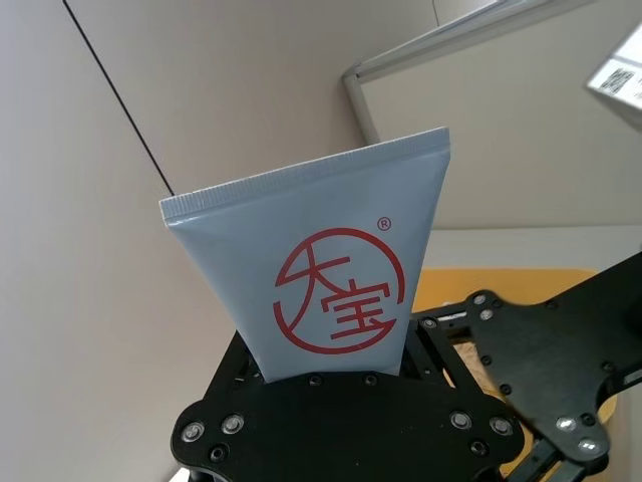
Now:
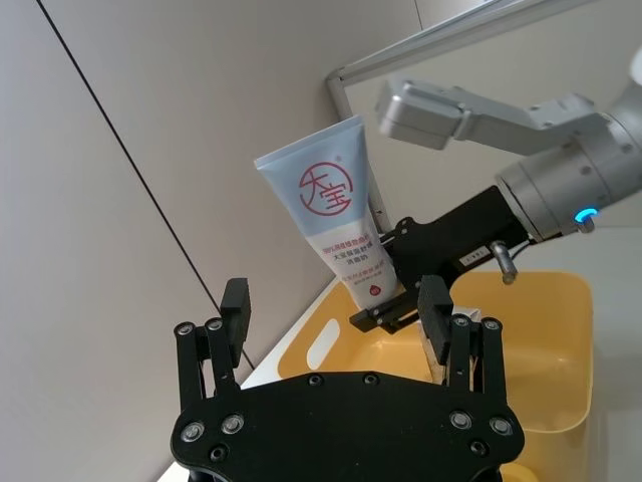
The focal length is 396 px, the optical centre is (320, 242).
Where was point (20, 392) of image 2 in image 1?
[47, 383]
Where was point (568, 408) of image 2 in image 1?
hidden
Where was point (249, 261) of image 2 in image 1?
hidden
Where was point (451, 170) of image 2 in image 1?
[469, 167]
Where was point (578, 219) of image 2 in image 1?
moved
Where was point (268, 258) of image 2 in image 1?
hidden
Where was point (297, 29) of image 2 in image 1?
[314, 26]
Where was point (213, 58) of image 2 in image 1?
[231, 56]
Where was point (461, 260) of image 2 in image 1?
moved
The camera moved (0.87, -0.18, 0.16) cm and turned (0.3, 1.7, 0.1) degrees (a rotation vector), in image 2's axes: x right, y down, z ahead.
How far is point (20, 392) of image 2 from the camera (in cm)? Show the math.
Match in image 1: (47, 383)
Lens distortion: small
Without the rotation = (47, 383) rotated by (-0.3, -1.7, -0.1) degrees = (29, 389)
Shift in x = 29 - 20 = 9 px, too small to triangulate
Estimated depth ≈ 39.2 cm
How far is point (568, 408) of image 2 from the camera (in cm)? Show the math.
Match in image 1: hidden, so can't triangulate
Estimated depth ≈ 41.4 cm
